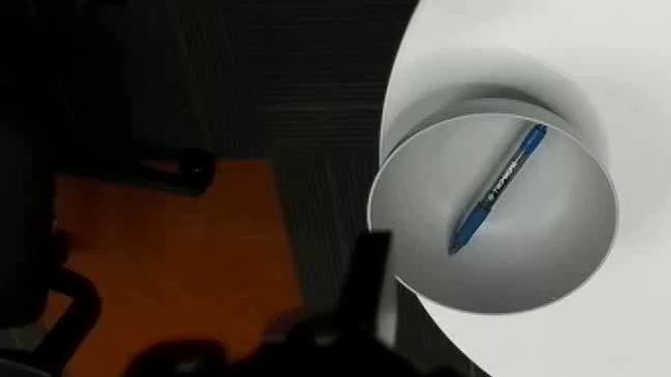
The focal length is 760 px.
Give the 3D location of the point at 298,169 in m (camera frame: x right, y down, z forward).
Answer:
(-0.067, -0.036, 1.466)

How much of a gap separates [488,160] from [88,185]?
1.176m

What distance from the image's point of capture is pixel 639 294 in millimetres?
609

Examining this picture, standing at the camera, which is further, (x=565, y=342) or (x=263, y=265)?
(x=263, y=265)

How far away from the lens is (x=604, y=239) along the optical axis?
50.5 cm

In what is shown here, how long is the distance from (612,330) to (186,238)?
44.06 inches

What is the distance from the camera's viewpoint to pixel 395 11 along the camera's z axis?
4.087ft

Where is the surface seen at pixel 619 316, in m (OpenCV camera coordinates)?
(0.242, 0.110, 0.626)

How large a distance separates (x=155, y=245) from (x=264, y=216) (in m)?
0.255

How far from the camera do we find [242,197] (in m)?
1.529

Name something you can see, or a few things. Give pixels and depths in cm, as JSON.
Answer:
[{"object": "bowl", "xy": [517, 296], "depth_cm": 55.4}, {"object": "pen", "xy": [496, 190], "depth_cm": 55.0}]

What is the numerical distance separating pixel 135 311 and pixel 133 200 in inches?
12.36

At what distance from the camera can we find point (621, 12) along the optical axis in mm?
478

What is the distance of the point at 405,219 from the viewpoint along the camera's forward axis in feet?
1.851

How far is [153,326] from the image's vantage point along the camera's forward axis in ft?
5.893

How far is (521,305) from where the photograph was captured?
0.548 meters

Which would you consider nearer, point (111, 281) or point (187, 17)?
point (187, 17)

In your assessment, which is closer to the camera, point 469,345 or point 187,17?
point 469,345
